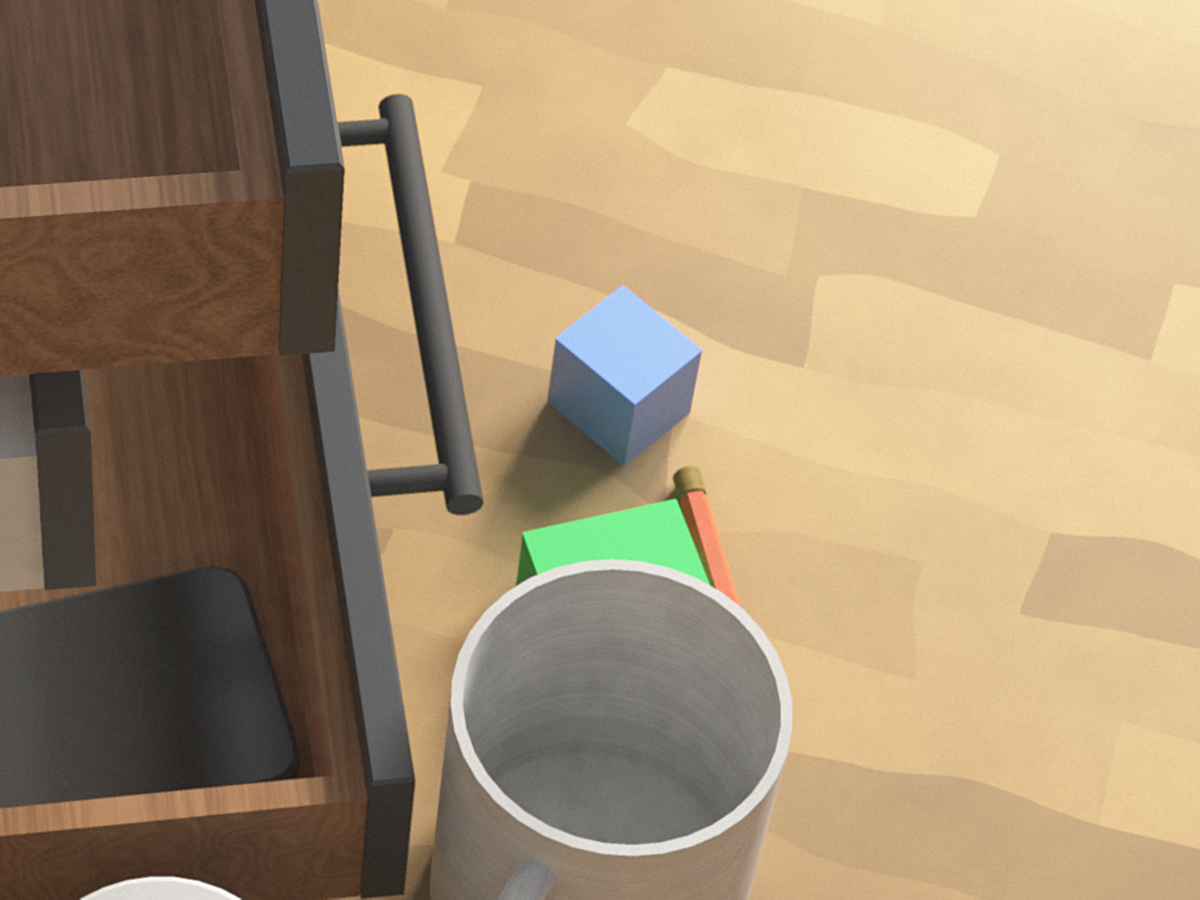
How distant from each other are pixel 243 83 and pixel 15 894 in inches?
11.69

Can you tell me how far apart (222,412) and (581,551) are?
117 mm

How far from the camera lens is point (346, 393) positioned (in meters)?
1.03

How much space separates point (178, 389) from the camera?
1.11 meters

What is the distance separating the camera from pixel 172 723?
3.386 feet

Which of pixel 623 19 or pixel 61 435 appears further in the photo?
pixel 623 19

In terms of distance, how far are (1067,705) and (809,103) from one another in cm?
23.6

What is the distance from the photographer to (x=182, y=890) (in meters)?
0.93

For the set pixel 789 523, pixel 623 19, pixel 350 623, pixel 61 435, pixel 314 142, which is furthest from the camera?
pixel 623 19

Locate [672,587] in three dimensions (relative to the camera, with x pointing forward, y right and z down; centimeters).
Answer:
(99.0, 1.9, 3.7)

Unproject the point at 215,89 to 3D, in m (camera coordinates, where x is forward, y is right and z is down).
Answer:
(0.814, -0.084, -0.079)

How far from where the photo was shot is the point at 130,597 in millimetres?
1054

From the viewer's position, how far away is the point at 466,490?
1052mm

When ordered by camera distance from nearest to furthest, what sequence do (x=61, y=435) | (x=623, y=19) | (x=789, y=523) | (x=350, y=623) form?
(x=61, y=435) → (x=350, y=623) → (x=789, y=523) → (x=623, y=19)

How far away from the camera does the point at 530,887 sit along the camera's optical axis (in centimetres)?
94.5

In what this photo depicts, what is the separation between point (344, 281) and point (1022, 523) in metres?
0.22

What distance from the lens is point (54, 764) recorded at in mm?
1021

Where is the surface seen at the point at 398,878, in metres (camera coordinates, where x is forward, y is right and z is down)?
(1.010, -0.055, 0.117)

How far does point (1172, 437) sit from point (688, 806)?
20.9 centimetres

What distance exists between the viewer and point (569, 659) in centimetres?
102.2

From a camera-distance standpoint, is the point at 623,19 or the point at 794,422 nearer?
the point at 794,422

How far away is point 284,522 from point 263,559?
1.7cm

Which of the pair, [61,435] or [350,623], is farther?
[350,623]
